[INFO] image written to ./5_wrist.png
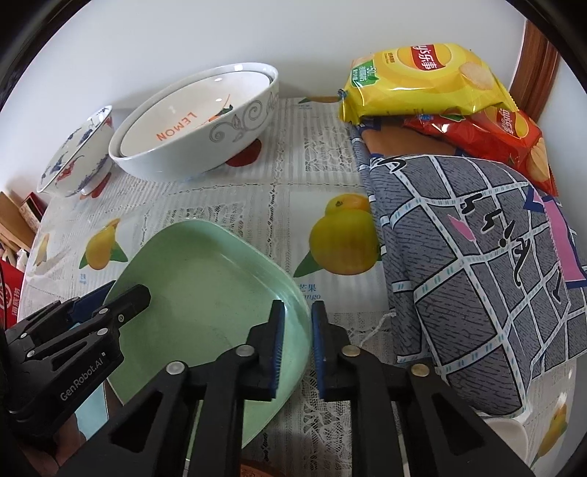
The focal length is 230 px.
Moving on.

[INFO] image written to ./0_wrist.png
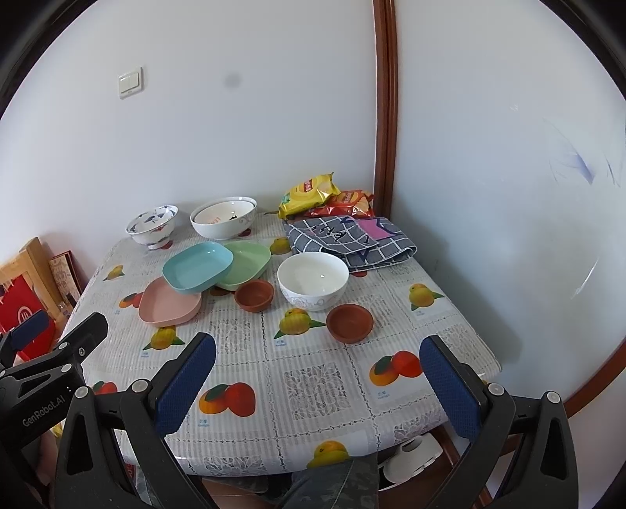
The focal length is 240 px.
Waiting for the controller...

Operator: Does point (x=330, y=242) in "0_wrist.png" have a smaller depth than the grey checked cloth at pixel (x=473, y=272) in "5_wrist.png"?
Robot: No
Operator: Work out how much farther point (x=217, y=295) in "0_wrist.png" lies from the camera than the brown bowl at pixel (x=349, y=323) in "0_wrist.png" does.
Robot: Approximately 7.9 centimetres
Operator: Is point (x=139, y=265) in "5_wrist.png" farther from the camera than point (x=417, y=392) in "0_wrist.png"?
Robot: No
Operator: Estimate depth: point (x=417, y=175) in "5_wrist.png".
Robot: Approximately 12.6 centimetres
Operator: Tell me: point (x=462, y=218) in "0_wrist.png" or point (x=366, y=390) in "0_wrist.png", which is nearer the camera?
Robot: Point (x=366, y=390) in "0_wrist.png"
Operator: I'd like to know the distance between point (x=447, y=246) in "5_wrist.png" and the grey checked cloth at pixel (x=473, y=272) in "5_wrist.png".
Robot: Approximately 2.0 centimetres
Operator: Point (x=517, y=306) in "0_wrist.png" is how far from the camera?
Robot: Approximately 36.8 centimetres
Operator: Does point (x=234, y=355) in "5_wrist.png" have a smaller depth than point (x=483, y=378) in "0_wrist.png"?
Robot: Yes
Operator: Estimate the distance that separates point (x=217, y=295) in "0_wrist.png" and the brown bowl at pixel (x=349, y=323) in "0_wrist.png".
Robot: Approximately 26.4 centimetres
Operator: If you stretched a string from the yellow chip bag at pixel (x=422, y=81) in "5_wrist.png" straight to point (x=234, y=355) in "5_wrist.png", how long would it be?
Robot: Approximately 24.7 centimetres
